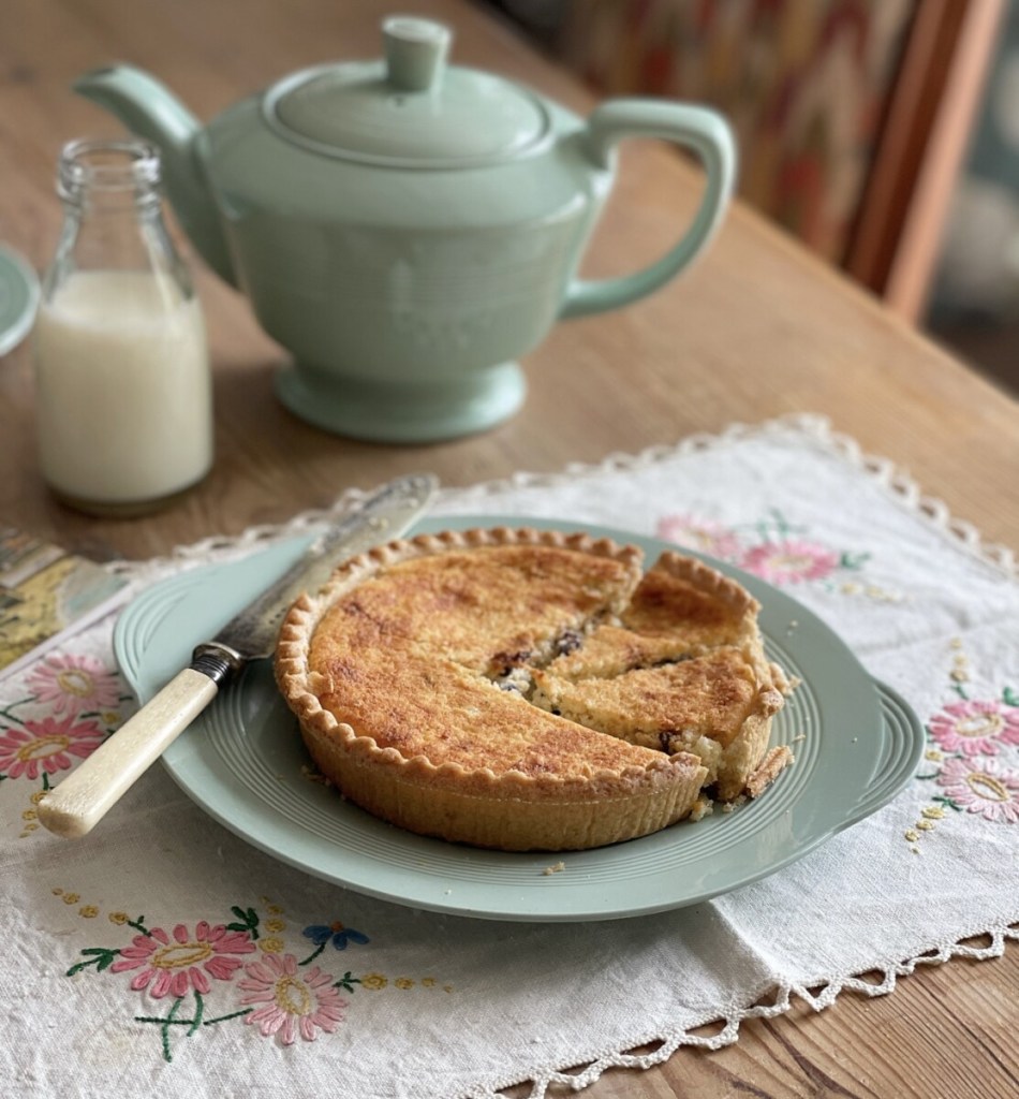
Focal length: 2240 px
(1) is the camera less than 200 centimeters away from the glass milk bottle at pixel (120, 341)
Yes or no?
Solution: Yes.
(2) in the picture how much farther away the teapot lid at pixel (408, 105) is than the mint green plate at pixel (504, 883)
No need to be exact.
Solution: Around 23 centimeters.
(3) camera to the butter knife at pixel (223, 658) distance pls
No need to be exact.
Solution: Around 75 centimeters.
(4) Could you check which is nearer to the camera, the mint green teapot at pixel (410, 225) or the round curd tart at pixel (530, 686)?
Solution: The round curd tart.
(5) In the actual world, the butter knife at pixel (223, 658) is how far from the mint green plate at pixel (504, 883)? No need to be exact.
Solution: Around 13 centimeters.
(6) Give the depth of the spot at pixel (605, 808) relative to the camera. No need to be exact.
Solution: Around 70 centimeters.
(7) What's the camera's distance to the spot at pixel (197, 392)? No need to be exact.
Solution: Around 90 centimeters.
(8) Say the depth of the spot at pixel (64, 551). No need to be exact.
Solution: Around 88 centimeters.
